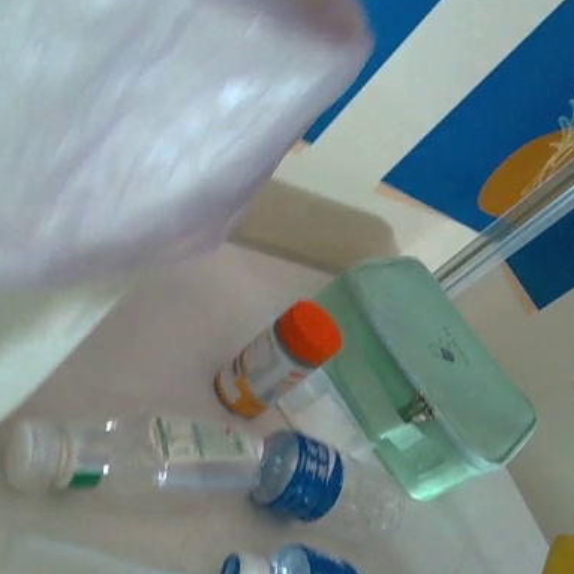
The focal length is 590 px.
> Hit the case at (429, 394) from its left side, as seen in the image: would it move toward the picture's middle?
No
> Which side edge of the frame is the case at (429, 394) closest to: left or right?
Right
